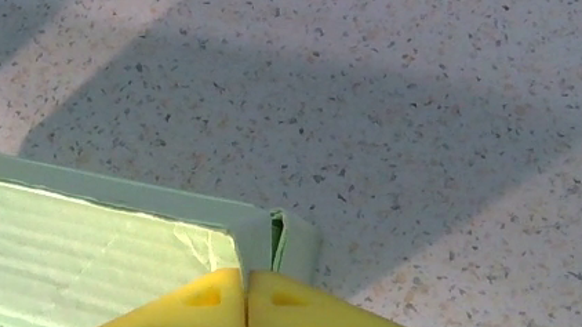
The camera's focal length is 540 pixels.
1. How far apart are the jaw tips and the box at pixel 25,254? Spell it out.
Fifty-eight millimetres.
